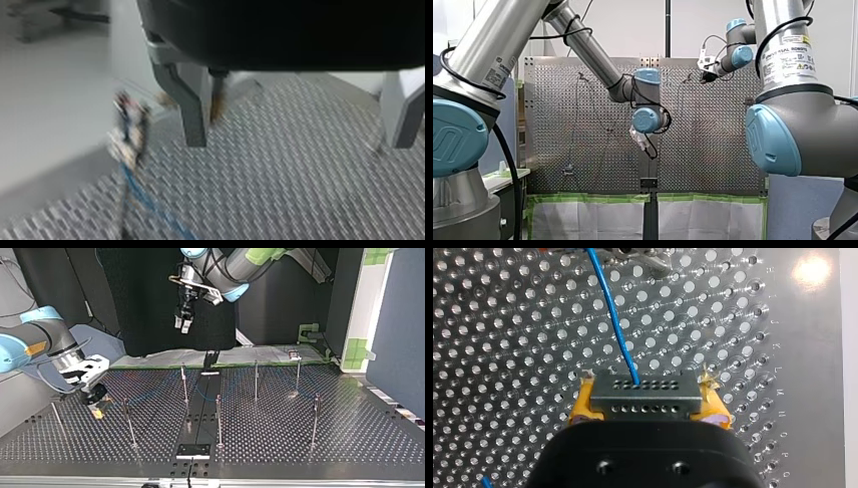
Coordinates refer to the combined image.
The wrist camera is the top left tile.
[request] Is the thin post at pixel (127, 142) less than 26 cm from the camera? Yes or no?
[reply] no
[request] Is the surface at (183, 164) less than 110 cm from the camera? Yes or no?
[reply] yes
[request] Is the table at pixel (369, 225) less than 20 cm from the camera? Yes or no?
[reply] no
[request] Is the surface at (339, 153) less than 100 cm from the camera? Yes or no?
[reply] yes
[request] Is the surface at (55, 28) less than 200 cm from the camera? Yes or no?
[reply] no
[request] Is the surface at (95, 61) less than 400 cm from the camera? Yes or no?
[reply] yes
